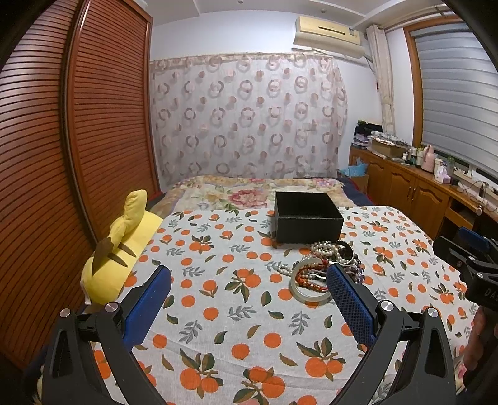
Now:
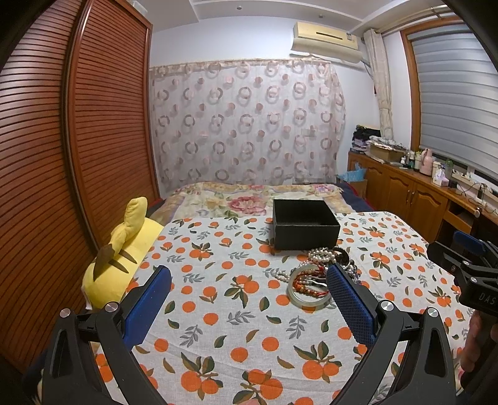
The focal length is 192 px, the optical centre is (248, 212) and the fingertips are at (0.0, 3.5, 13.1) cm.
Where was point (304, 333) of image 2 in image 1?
[307, 329]
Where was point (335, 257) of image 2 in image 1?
[339, 251]
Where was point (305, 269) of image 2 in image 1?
[308, 262]
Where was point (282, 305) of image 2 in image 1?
[284, 300]
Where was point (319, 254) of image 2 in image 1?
[322, 248]
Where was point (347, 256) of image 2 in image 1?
[350, 250]
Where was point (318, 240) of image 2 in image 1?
[321, 233]
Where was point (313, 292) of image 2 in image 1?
[317, 287]
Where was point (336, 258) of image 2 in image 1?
[340, 252]
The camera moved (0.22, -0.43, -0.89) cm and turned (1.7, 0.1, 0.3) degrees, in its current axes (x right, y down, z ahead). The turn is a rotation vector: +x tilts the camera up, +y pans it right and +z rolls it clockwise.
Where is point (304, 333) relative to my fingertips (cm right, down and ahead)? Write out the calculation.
Same point in image 1: (307, 329)
Lens distortion: too large to triangulate
Depth: about 20.6 cm
Right of the camera: about 7.3 cm
Down from the camera: about 15.7 cm
Offset = (right, down, depth) - fingertips = (7.3, 15.7, 20.6) - (0.0, 3.5, 13.1) = (7.3, 12.2, 7.5) cm
Between the fingers? no
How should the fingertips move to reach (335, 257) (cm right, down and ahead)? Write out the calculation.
Same point in image 1: (339, 251)
Lens distortion: small
Without the rotation = (339, 251) rotated by (-1.7, -0.1, -0.3) degrees = (339, 256)
Disparity in x = 339 - 335 = 4 px, too small to triangulate
Depth: about 32.1 cm
Right of the camera: about 16.0 cm
Down from the camera: about 8.4 cm
Offset = (right, down, depth) - fingertips = (16.0, 8.4, 32.1) - (0.0, 3.5, 13.1) = (16.0, 4.9, 19.0) cm
Between the fingers? no
